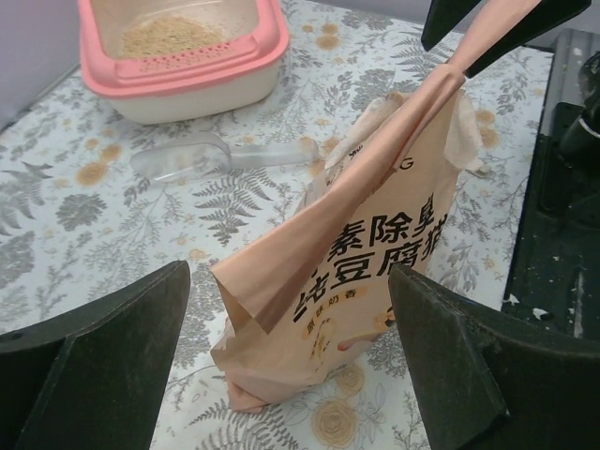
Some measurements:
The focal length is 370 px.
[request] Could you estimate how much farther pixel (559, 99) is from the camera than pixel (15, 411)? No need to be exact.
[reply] about 18 in
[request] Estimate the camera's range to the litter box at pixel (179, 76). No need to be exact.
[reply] about 18 in
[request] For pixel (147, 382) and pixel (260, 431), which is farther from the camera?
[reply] pixel (260, 431)
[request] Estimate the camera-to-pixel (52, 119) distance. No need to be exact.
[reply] about 22 in
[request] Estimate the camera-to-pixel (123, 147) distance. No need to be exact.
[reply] about 20 in
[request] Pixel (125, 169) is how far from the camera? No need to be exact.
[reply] about 19 in
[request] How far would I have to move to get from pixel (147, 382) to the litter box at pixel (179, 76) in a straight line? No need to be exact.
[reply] about 17 in
